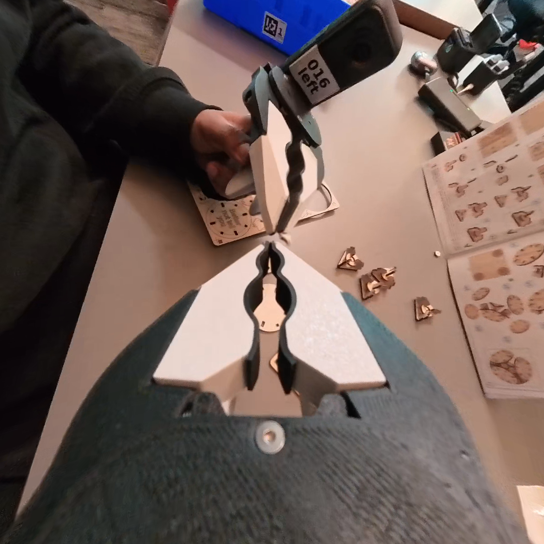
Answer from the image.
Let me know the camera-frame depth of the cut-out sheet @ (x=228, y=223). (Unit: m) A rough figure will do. 0.29 m
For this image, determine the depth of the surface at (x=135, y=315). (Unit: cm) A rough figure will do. 24 cm
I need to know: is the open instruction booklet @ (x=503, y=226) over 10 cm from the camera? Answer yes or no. yes
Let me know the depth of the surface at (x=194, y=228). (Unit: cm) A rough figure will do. 28 cm
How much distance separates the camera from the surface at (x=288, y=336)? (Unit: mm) 77 mm
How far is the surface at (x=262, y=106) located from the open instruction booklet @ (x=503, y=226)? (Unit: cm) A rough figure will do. 35 cm
